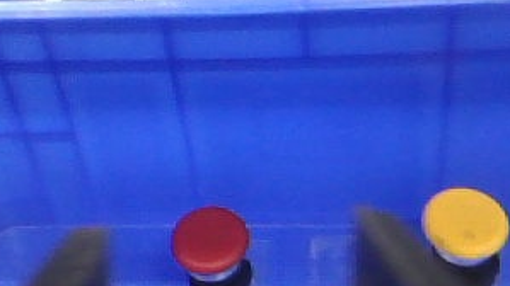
**Question:** Suppose the red button at pixel (208, 234) gets carried past the yellow button at pixel (466, 223) to its far side. Would it go left or right across the image?
**Answer:** Right.

**Question:** If the wrist rolled 180 degrees so the camera is upside down, would the red button at pixel (208, 234) show up to the left or right of the yellow button at pixel (466, 223)?
**Answer:** Right.

